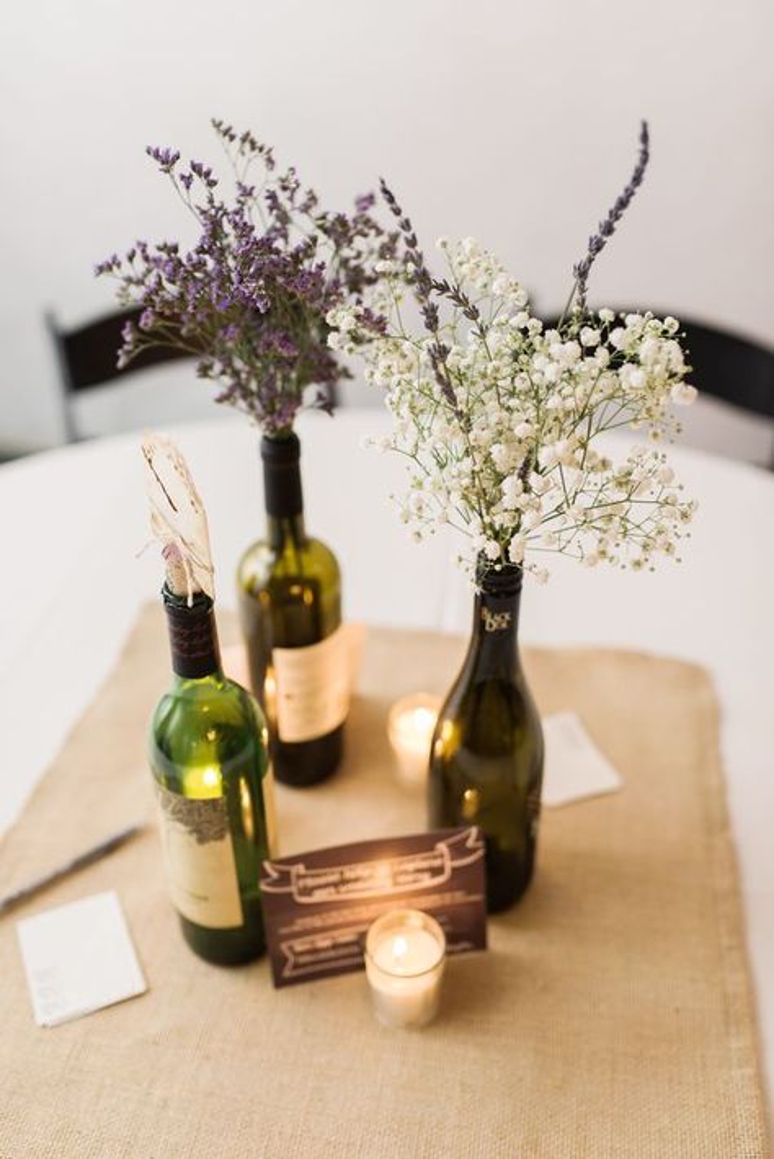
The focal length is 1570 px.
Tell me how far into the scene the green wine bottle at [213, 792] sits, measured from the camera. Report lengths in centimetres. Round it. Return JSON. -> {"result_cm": 106}
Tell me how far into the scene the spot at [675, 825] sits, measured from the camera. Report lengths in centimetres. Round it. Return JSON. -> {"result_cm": 125}
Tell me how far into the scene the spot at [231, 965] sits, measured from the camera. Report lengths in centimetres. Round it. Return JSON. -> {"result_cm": 113}
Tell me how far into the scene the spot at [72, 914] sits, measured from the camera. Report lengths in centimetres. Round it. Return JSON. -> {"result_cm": 117}
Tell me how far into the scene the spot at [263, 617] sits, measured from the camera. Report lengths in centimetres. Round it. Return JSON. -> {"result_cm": 120}
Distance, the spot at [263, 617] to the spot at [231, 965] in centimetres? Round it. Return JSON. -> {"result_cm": 26}
